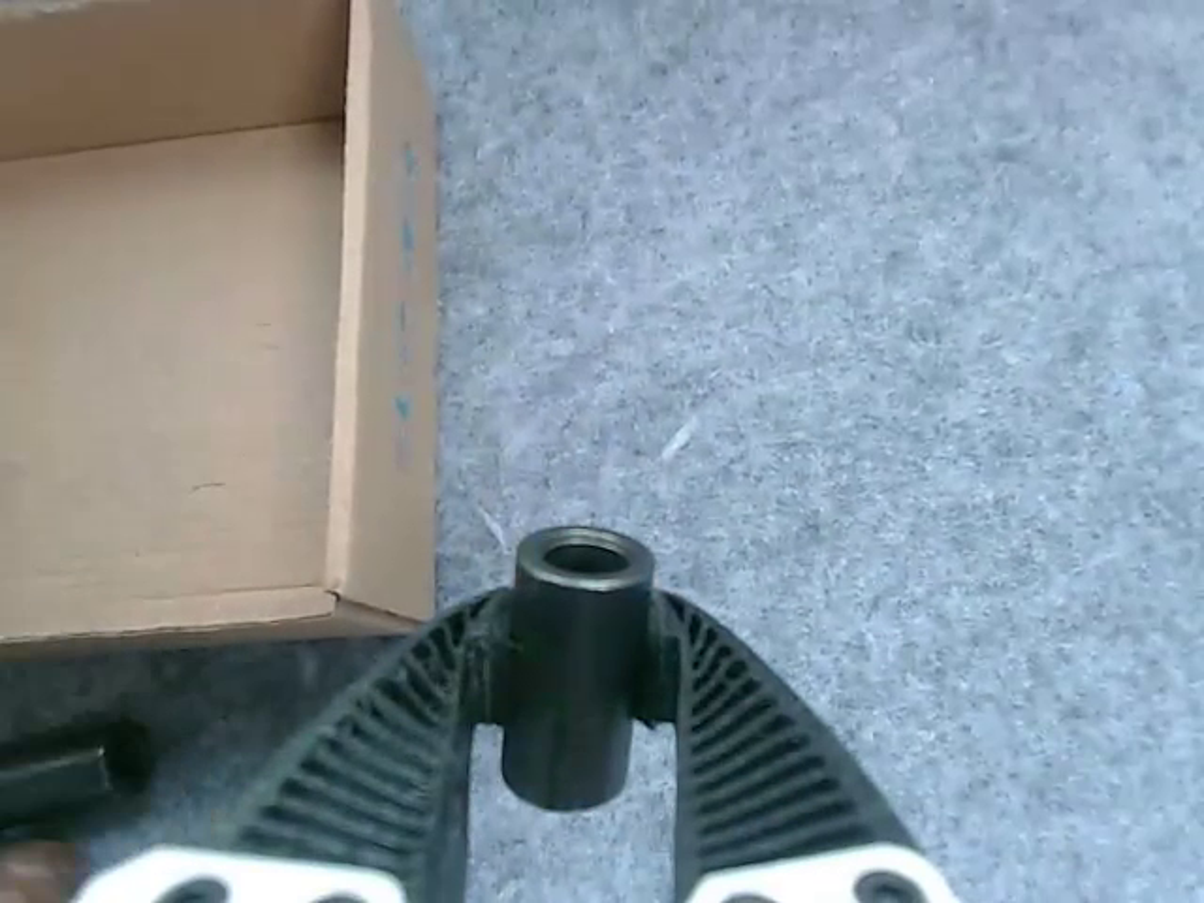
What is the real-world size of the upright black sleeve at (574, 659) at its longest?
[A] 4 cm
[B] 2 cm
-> A
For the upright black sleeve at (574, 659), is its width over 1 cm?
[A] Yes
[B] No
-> A
